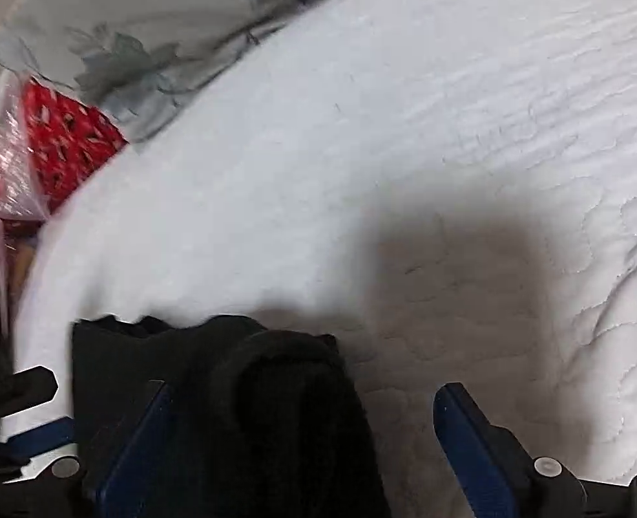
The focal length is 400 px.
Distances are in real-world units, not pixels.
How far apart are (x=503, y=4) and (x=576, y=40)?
59 millimetres

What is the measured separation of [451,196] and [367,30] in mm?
162

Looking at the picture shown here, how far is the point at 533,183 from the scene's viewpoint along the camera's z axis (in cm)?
14.1

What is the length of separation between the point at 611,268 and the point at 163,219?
30.3 cm

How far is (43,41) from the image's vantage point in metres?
0.30

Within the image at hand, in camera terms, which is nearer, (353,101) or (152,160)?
(353,101)

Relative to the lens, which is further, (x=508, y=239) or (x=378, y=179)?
(x=378, y=179)

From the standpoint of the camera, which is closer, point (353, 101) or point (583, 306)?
point (583, 306)

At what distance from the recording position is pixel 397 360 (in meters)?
0.15

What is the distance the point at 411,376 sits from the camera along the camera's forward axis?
5.67 inches

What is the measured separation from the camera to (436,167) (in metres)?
0.17

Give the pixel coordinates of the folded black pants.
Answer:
[265, 481]

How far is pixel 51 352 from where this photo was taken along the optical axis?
0.37 metres

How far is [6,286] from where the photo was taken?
613 millimetres

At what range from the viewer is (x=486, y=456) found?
73mm

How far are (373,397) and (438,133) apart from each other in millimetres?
123

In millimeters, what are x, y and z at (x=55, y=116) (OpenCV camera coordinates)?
(-418, -237, 510)

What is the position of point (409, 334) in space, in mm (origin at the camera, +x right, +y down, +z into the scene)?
(36, 29, 151)
